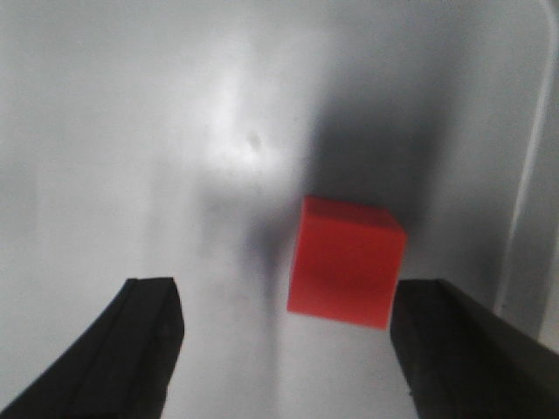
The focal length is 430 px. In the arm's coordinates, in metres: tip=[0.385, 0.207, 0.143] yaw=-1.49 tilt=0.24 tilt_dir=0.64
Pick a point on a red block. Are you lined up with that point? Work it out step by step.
Red block: pixel (350, 243)
Spot straight below the gripper: (291, 262)
Offset right in the picture ≈ 0.021 m
Offset up in the picture ≈ 0.008 m
Picture right, in the arm's axes = (cos(yaw), sin(yaw)) = (cos(-1.49), sin(-1.49)) = (0.081, -0.997)
Picture up, in the arm's axes = (-sin(yaw), cos(yaw)) = (0.997, 0.081)
Move = offset right · picture right + offset up · picture up = 0.021 · (0.081, -0.997) + 0.008 · (0.997, 0.081) = (0.010, -0.020) m
New position = tip + move = (0.385, 0.207) + (0.010, -0.020) = (0.395, 0.187) m
Length of the move = √(0.010² + (-0.020)²) = 0.022 m
Lined up (within 0.02 m)? 0.022 ≥ 0.02, so no
